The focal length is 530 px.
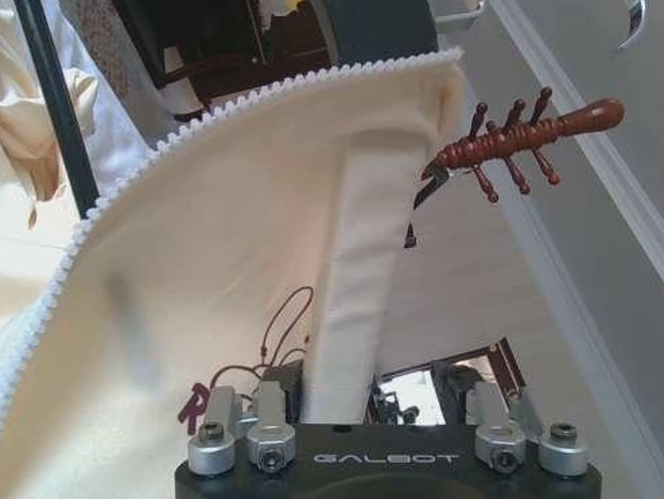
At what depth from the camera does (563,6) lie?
3164 millimetres

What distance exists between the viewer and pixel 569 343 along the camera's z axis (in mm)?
3513

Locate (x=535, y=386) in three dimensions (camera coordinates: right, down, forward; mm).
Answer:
(1321, 888, 3376)

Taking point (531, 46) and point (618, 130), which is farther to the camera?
point (531, 46)

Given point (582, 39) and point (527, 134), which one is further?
point (582, 39)

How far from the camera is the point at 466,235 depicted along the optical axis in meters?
4.029

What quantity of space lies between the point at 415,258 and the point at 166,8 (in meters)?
2.458

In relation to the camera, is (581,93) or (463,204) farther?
(463,204)

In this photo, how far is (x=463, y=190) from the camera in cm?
425.0

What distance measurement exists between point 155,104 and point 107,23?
2.178 ft

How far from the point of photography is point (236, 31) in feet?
11.801

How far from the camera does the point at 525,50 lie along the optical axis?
3.540 meters

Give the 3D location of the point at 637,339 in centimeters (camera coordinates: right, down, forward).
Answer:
(179.0, 52.4, 302.6)

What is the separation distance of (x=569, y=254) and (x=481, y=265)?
0.606m

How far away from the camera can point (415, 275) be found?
390.6 cm

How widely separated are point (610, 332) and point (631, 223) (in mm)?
859

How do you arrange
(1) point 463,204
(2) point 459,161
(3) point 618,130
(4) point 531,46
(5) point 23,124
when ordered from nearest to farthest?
(5) point 23,124
(2) point 459,161
(3) point 618,130
(4) point 531,46
(1) point 463,204

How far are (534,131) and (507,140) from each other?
0.076 metres

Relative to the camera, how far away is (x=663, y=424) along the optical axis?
297.1 cm

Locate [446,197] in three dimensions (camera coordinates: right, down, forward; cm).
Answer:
(91.9, -41.6, 422.0)

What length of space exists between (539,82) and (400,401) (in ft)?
7.400

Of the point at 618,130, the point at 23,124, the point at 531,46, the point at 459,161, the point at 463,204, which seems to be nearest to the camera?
the point at 23,124

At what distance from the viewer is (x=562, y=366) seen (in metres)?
3.439
